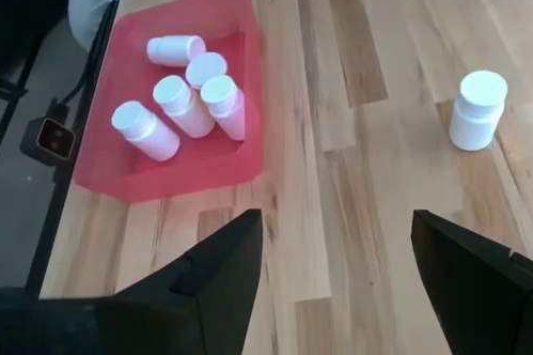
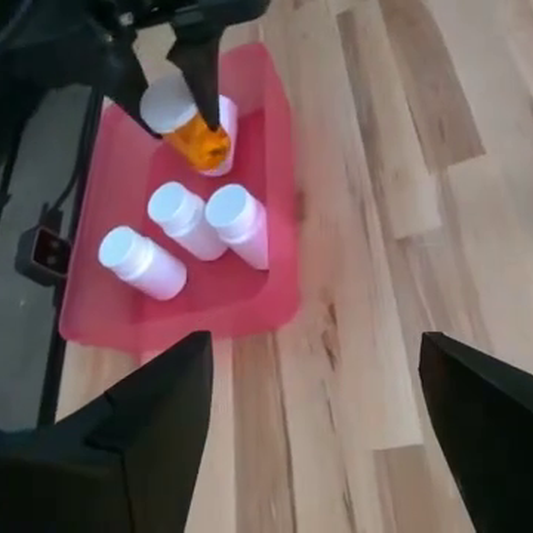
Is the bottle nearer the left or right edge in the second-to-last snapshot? Left
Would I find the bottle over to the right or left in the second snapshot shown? Left
